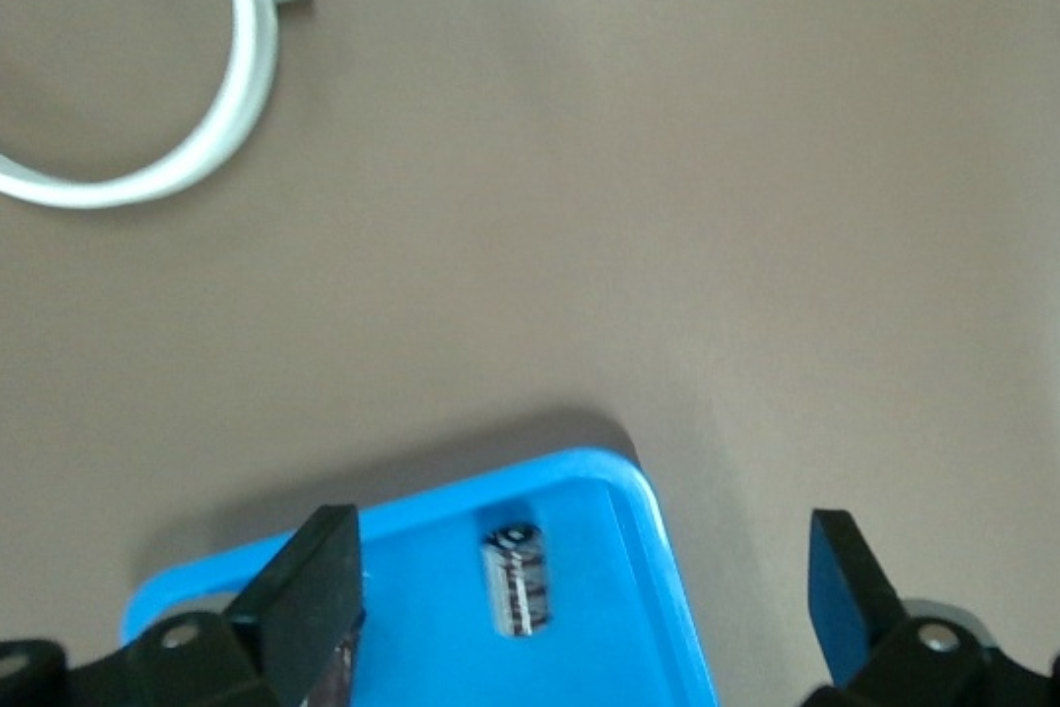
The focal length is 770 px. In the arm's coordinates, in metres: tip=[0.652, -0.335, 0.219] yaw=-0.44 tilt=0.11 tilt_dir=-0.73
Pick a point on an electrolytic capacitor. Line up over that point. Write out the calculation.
Electrolytic capacitor: pixel (513, 578)
Going straight down, the gripper lands at: (566, 333)
Gap right in the picture ≈ -0.030 m
Gap up in the picture ≈ -0.115 m
Picture right, in the arm's axes = (cos(yaw), sin(yaw)) = (cos(-0.44), sin(-0.44)) = (0.905, -0.426)
Picture up, in the arm's axes = (-sin(yaw), cos(yaw)) = (0.426, 0.905)
Move = gap right × picture right + gap up × picture up = -0.030 × (0.905, -0.426) + (-0.115) × (0.426, 0.905) = (-0.076, -0.091) m
Target = tip + move = (0.652, -0.335) + (-0.076, -0.091) = (0.576, -0.426) m
Length of the move = √((-0.076)² + (-0.091)²) = 0.119 m
Already lined up (within 0.02 m)? 0.119 ≥ 0.02, so no
